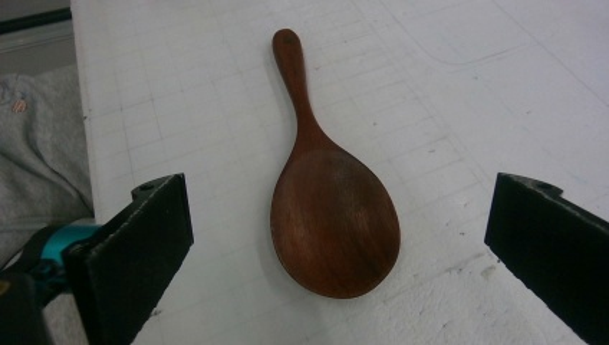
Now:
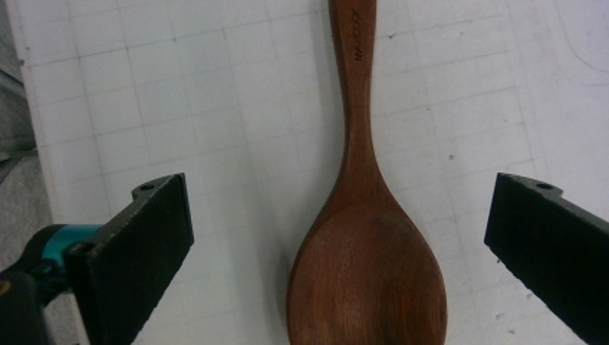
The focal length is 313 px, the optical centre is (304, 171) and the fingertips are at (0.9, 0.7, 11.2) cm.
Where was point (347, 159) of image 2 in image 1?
[298, 126]
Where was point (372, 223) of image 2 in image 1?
[324, 162]
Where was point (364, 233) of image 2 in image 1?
[319, 171]
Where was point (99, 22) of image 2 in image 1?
[136, 89]
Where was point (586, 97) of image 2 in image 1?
[452, 78]
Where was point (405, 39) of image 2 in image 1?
[326, 68]
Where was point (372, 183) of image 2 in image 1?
[318, 135]
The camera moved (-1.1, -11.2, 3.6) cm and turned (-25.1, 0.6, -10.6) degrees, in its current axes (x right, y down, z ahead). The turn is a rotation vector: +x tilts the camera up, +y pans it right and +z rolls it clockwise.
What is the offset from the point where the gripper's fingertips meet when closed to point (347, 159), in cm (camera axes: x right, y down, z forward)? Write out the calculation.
Match in image 1: (298, 126)
Lens distortion: small
Without the rotation = (298, 126) rotated by (25.1, -0.6, 10.6) degrees = (318, -34)
Shift in y = -34 - 159 = -193 px
Pixels from centre = -34 - 171 = -205 px
Depth = (focal length * move down - pixels from centre * move ahead) / shift = (313 * (-11.2) - (-205) * 3.6) / (-193) = (-3505.6 - (-738)) / (-193) = -2767.6 / (-193) = 14.3 cm
Right of the camera = (x - centre x) * depth / focal length = (347 - 304) * 14.3 / 313 = 2.0 cm
Down from the camera = (y - centre y) * depth / focal length = (159 - 171) * 14.3 / 313 = -0.5 cm
From the fingertips = (right, down, depth) - fingertips = (2.0, -0.5, 14.3) - (0.9, 0.7, 11.2) = (1.1, -1.2, 3.1) cm
Between the fingers? no
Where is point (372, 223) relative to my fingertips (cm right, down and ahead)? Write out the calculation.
Match in image 1: (324, 162)
Lens distortion: small
Without the rotation = (324, 162) rotated by (25.1, -0.6, 10.6) degrees = (338, 18)
Shift in y = 18 - 223 = -205 px
Pixels from centre = 18 - 171 = -153 px
Depth = (focal length * move down - pixels from centre * move ahead) / shift = (313 * (-11.2) - (-153) * 3.6) / (-205) = (-3505.6 - (-550.8)) / (-205) = -2954.8 / (-205) = 14.4 cm
Right of the camera = (x - centre x) * depth / focal length = (372 - 304) * 14.4 / 313 = 3.1 cm
Down from the camera = (y - centre y) * depth / focal length = (223 - 171) * 14.4 / 313 = 2.4 cm
From the fingertips = (right, down, depth) - fingertips = (3.1, 2.4, 14.4) - (0.9, 0.7, 11.2) = (2.2, 1.7, 3.2) cm
Between the fingers? no
